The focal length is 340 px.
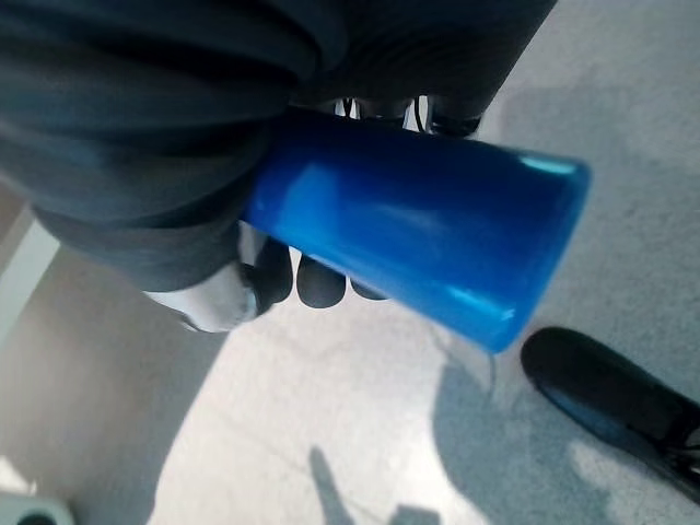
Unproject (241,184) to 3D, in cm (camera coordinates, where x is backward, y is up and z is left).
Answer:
(-7.8, 2.1, 2.1)

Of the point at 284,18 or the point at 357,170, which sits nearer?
the point at 284,18

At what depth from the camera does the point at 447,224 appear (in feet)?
0.214

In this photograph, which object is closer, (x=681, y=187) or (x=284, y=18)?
(x=284, y=18)

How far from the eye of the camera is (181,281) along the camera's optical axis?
0.265 ft

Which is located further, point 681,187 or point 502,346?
point 681,187

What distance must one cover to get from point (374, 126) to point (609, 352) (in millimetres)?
347

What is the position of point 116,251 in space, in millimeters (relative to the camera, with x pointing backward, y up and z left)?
(-67, 5, 42)

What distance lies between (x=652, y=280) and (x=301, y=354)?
1.169 ft

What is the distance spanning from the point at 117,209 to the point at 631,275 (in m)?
0.424

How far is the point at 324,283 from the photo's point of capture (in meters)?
0.114

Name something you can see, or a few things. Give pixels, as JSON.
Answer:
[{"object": "blue crank handle", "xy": [417, 235]}]

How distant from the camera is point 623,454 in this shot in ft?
0.980

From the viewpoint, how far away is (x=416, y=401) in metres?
0.352

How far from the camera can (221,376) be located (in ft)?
1.366

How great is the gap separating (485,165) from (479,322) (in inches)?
1.18

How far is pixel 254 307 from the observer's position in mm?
106

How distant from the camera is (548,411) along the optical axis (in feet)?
1.059
